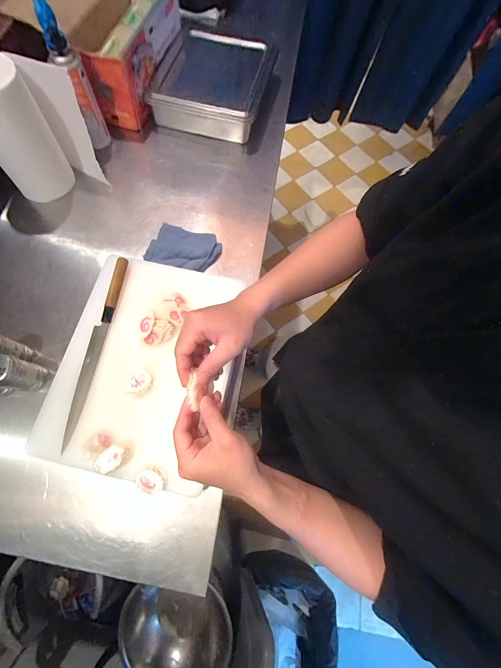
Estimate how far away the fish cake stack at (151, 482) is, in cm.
39.6
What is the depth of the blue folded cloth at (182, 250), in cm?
57.3
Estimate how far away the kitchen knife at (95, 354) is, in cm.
45.6
